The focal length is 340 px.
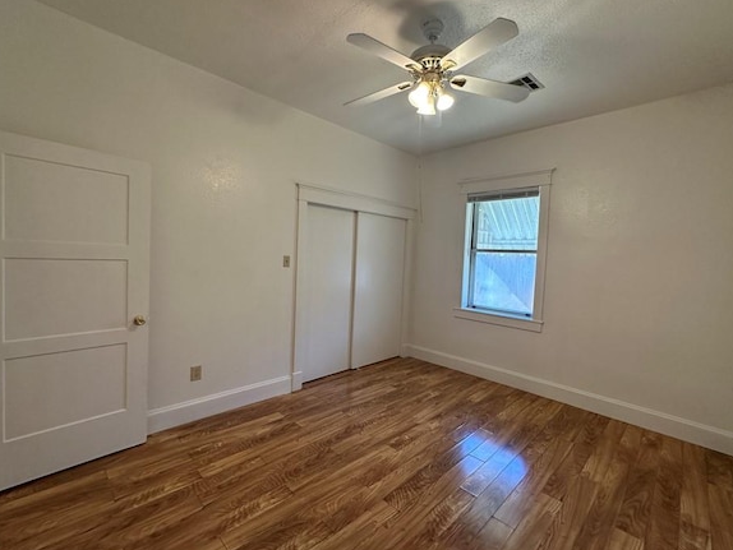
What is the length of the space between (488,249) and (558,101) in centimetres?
162

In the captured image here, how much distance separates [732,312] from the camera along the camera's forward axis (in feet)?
7.95

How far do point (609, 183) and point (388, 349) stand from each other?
3.00 meters

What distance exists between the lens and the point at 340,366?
393 centimetres

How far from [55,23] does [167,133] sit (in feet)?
2.50

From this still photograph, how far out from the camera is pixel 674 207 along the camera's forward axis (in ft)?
8.67

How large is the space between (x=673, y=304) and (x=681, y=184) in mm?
958

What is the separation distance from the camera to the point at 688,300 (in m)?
2.60

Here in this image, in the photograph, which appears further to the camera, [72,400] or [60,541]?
[72,400]

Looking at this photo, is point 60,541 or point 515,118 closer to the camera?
point 60,541

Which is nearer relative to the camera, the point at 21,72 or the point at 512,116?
the point at 21,72

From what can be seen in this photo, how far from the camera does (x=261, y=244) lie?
304 centimetres

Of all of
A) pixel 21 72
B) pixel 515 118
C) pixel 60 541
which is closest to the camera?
pixel 60 541

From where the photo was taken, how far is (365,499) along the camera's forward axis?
191cm

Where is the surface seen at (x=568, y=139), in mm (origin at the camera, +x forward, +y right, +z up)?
(3186, 1952, 1306)

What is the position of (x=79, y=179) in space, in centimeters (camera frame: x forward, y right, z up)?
(205, -171, 57)

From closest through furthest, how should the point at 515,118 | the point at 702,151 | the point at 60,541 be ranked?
1. the point at 60,541
2. the point at 702,151
3. the point at 515,118

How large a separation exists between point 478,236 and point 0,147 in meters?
3.93

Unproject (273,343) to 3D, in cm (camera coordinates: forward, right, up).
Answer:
(321, -87, -65)

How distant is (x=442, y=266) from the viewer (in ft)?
13.9

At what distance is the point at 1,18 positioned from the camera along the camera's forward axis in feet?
6.20

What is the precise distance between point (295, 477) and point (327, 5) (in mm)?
2745

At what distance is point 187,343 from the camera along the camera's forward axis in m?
2.68
